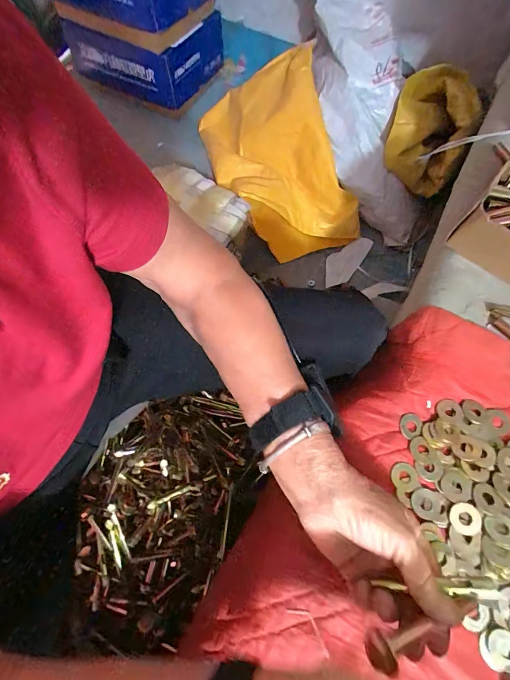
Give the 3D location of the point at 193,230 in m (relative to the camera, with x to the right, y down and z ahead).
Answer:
(-0.055, -0.096, 0.287)

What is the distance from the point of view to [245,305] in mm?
304

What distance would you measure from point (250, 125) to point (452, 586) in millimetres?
1069

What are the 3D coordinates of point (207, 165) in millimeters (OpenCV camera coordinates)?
(-146, -535, 985)

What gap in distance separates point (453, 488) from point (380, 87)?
0.925 m

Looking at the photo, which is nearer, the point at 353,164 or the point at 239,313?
the point at 239,313

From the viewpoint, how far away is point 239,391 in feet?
0.992

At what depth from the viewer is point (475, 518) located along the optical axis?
0.300 m

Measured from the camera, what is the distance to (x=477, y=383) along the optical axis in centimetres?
34.9

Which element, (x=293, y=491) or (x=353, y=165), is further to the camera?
(x=353, y=165)

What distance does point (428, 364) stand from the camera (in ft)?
1.162

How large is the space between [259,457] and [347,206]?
69.6cm

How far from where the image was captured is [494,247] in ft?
1.256

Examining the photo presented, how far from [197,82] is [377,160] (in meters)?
0.665

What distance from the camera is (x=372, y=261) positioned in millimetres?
927

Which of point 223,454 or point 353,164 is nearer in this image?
point 223,454

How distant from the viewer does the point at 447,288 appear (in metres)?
0.407

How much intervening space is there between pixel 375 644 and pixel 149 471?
0.402 metres

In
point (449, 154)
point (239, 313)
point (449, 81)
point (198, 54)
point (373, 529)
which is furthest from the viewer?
point (198, 54)

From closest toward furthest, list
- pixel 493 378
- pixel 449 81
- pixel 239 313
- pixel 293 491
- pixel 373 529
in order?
pixel 373 529 < pixel 293 491 < pixel 239 313 < pixel 493 378 < pixel 449 81

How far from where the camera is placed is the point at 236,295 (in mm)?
305

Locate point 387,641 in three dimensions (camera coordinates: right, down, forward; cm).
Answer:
(8.1, 18.4, 21.8)

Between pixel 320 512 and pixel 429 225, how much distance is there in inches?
32.39
